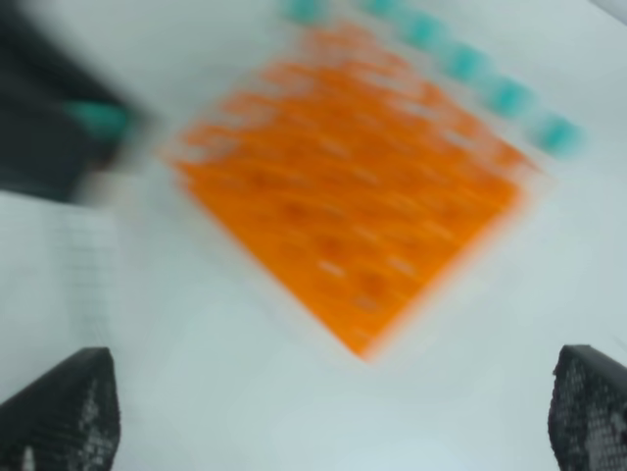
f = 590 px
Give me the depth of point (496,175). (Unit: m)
0.399 metres

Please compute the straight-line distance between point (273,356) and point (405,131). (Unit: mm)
181 millimetres

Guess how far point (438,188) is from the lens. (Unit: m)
0.394 metres

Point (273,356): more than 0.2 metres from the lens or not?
Yes

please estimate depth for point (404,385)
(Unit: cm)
40.5 centimetres

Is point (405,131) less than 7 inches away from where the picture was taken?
No

